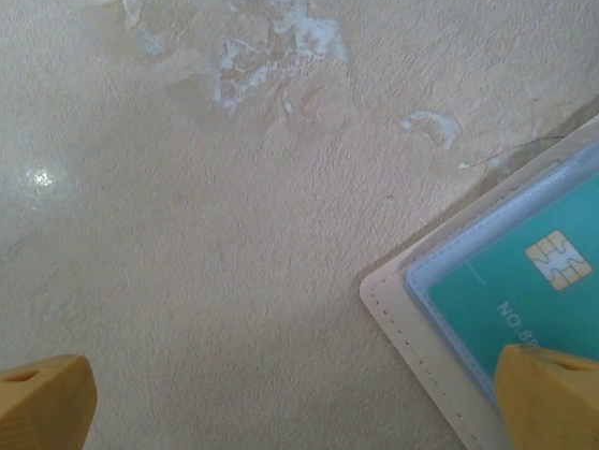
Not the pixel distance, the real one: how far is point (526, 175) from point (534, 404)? About 5.5 cm
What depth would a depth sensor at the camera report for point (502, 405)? About 9.3 cm
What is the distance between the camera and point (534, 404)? About 8.2 cm
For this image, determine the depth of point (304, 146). About 11.9 cm
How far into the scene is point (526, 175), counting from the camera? About 10.8 cm
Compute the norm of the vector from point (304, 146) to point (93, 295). About 7.8 cm
